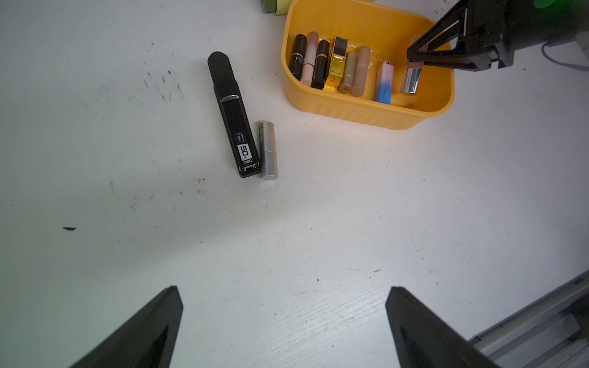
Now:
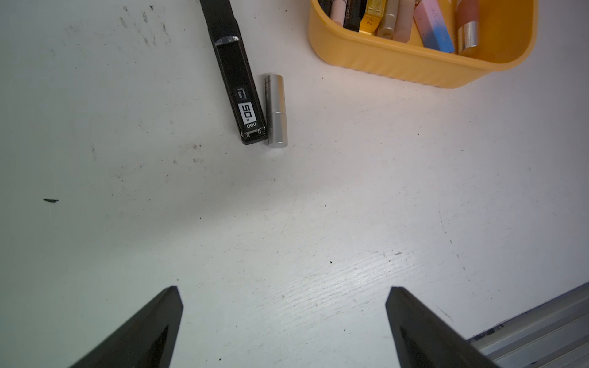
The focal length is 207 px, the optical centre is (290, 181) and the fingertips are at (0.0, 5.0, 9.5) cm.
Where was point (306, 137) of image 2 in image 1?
[293, 171]
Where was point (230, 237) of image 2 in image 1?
[228, 259]
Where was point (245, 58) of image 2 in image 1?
[243, 110]
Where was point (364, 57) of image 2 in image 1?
[327, 107]
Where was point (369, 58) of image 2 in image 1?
[331, 108]
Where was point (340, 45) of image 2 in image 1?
[308, 98]
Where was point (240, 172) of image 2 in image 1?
[238, 201]
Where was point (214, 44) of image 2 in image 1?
[220, 100]
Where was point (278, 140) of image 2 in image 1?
[270, 173]
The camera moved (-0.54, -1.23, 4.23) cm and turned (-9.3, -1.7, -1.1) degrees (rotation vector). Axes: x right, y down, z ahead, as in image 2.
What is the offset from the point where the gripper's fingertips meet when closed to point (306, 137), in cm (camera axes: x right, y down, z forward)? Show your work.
Same point in image 1: (293, 171)
Lens distortion: small
With the camera's turn undone = (293, 171) rotated by (9.3, 1.7, 1.1) degrees = (300, 137)
Disparity in x = 300 - 306 = -6 px, too small to triangulate
Estimated depth ≈ 25.1 cm
Right of the camera ≈ 1.9 cm
Down from the camera ≈ -5.0 cm
From the fingertips = (right, down, depth) - fingertips = (1.9, -5.0, 25.1) - (0.0, 5.0, 9.5) = (1.9, -10.0, 15.6) cm
Between the fingers? no
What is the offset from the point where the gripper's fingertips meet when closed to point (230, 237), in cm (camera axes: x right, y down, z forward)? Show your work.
Same point in image 1: (228, 259)
Lens distortion: small, but non-square pixels can throw off triangulation
Estimated depth ≈ 23.3 cm
Right of the camera ≈ -6.7 cm
Down from the camera ≈ 5.9 cm
From the fingertips = (right, down, depth) - fingertips = (-6.7, 5.9, 23.3) - (0.0, 5.0, 9.5) = (-6.7, 0.9, 13.8) cm
Between the fingers? no
